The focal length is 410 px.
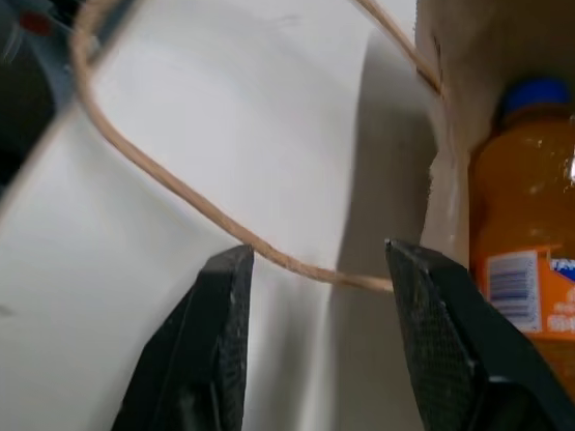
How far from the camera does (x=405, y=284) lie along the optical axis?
0.300ft

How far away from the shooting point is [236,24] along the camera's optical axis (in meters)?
0.15

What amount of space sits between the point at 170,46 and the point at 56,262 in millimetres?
78

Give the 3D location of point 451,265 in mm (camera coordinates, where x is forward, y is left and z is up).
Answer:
(79, -32, -10)

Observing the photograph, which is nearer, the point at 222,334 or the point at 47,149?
the point at 222,334

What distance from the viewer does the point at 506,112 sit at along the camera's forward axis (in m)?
0.18

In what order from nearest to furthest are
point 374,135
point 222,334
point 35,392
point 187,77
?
point 222,334
point 35,392
point 187,77
point 374,135

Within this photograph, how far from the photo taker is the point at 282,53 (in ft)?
0.53

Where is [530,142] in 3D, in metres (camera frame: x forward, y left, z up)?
(0.158, -0.094, 0.028)

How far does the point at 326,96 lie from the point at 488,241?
0.277 ft

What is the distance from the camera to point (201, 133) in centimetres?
13.1

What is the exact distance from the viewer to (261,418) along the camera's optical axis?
0.12 meters

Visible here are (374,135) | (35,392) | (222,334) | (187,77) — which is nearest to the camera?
(222,334)

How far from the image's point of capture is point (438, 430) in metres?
0.07

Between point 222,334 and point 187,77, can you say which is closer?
point 222,334

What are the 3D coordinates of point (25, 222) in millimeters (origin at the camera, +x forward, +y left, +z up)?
(99, 65, -2)

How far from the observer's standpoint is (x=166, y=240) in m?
0.12

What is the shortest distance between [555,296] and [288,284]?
0.283ft

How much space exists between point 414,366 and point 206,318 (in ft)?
0.14

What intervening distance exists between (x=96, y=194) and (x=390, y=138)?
125 millimetres

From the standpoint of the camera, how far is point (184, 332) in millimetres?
68

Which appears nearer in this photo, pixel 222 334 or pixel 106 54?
pixel 222 334

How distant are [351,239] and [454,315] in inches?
3.52
